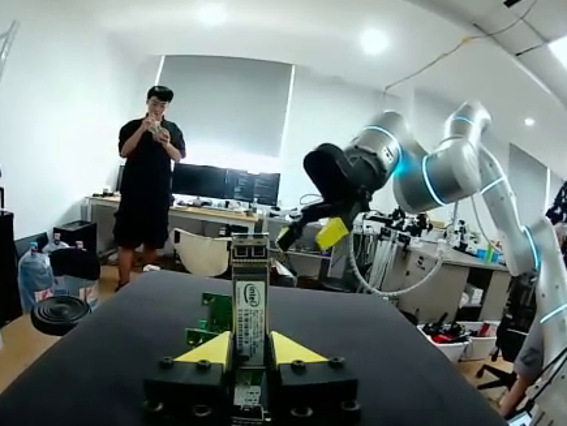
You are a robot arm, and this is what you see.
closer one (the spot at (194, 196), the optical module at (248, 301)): The optical module at (248, 301)
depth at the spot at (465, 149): 42 cm
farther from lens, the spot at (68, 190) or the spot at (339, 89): The spot at (339, 89)
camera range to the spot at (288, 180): 303 cm
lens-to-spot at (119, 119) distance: 268 cm
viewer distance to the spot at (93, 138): 227 cm
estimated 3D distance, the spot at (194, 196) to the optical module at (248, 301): 292 cm
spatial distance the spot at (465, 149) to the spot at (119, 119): 334 cm
